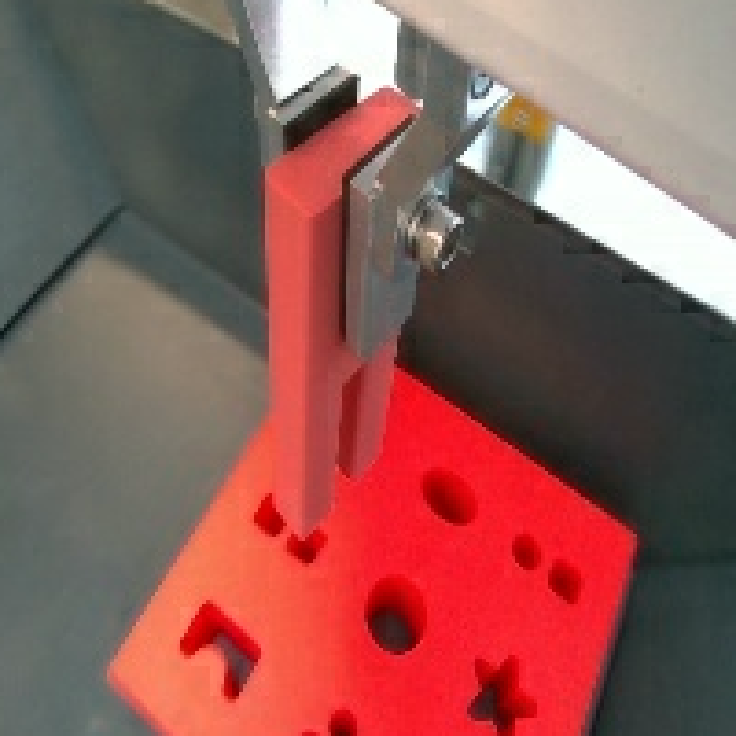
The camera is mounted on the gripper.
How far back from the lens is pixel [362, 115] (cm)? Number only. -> 13
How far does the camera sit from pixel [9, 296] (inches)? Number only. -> 18
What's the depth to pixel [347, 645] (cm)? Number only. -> 32
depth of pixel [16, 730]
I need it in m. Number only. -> 0.33
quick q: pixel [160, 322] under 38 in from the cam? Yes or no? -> yes
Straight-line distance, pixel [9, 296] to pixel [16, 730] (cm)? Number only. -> 26
